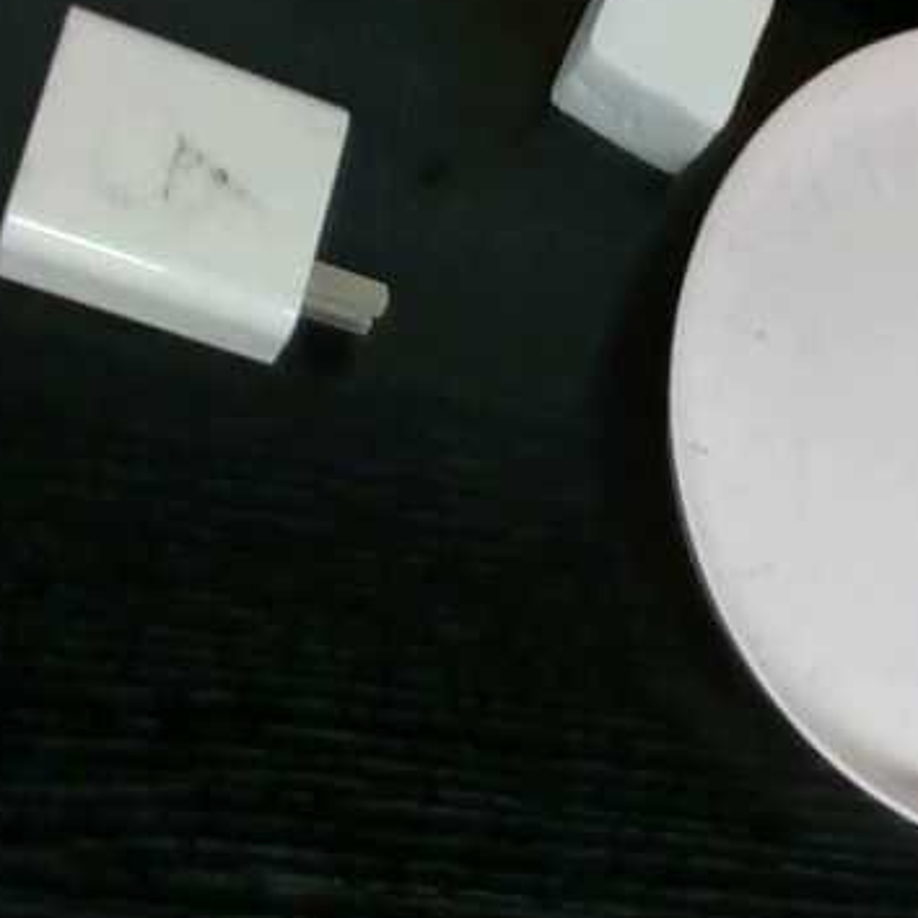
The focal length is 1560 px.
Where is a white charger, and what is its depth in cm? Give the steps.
Location: (177, 175)
Endpoints: (170, 329), (254, 76)
Size in the image = √((254 − 170)² + (329 − 76)²) = 267 px
True size ≈ 5.0 cm
Depth = focal length × true size / size in the image = 1560 × 5.0 / 267 = 29.2 cm
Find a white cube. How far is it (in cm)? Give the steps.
Location: (667, 40)
Endpoints: (587, 16), (740, 86)
Size in the image = √((740 − 587)² + (86 − 16)²) = 168 px
True size ≈ 3.6 cm
Depth = focal length × true size / size in the image = 1560 × 3.6 / 168 = 33.4 cm
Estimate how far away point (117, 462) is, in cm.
30.3
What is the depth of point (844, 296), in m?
0.366
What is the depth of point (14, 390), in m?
0.299
